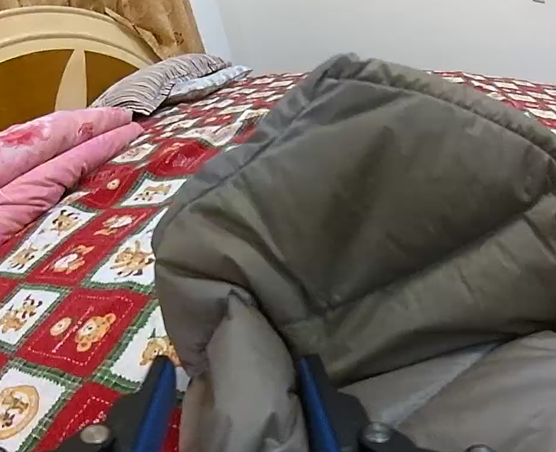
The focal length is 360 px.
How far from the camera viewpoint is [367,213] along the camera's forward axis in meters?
0.120

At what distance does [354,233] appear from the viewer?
4.75 inches

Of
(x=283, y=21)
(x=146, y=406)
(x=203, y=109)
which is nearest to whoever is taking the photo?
(x=146, y=406)

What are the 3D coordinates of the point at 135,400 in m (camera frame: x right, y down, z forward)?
(-0.036, 0.044, 0.080)

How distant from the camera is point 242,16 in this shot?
77.79 inches

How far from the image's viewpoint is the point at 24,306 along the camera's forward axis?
27.6 cm

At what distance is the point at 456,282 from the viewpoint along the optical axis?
116 millimetres

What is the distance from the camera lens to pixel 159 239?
5.48 inches

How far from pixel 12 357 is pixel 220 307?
22.8cm

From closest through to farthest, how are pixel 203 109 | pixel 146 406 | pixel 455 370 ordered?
pixel 146 406 < pixel 455 370 < pixel 203 109

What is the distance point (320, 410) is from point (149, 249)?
28.5 cm

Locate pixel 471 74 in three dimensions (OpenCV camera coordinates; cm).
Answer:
(67.5, -53.9, 105.1)

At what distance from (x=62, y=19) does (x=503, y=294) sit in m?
1.403

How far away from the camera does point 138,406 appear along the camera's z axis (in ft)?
0.253

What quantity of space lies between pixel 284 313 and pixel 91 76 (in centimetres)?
135.4

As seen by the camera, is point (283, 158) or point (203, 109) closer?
point (283, 158)

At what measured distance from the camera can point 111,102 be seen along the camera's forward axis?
39.04 inches

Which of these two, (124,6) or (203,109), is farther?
(124,6)

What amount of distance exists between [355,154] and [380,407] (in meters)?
0.084

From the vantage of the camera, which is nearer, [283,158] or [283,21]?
[283,158]

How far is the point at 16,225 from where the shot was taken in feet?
1.416

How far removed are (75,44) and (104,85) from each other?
8.38 inches

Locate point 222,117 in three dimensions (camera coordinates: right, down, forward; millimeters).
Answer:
(-118, -242, 772)
